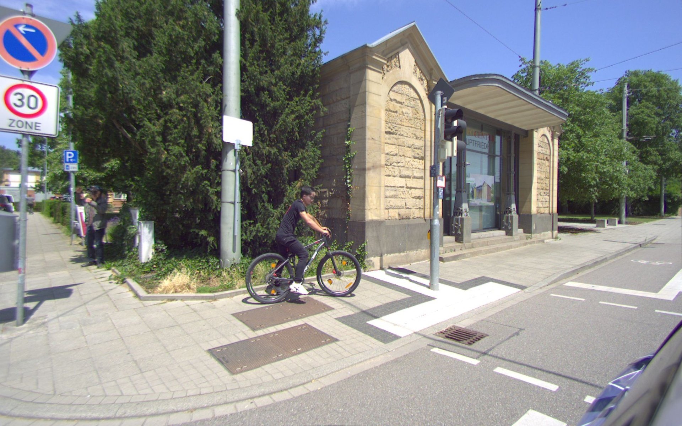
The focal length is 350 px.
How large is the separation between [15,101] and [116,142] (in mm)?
3237

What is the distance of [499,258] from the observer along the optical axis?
9189 mm

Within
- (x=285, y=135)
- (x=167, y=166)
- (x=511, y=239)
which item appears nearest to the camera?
(x=167, y=166)

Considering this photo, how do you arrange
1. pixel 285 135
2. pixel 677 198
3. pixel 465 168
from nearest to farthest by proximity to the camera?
pixel 285 135 < pixel 465 168 < pixel 677 198

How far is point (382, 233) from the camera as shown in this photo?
24.8ft

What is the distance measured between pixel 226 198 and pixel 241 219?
934 mm

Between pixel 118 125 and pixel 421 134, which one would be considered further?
pixel 421 134

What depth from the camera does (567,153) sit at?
57.7 feet

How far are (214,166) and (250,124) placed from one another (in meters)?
0.99

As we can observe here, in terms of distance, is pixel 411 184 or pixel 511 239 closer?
pixel 411 184

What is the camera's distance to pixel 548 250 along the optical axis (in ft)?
35.8

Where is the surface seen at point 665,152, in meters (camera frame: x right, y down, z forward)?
(31.18, -5.17, 33.41)

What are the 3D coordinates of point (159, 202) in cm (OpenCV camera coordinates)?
(-327, -12, 653)

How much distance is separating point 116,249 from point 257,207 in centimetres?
349

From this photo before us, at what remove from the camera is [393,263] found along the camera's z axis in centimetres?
788

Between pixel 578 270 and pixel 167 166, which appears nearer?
pixel 167 166

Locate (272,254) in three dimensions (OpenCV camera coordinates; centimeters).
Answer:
(-95, 65, 522)

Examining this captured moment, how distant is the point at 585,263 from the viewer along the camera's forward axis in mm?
8834

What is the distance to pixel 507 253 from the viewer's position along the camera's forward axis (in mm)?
10076

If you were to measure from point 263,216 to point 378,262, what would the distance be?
2582 mm

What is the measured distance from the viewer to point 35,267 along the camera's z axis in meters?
7.02

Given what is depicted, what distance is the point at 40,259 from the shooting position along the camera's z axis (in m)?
7.85

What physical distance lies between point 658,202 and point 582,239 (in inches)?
1428
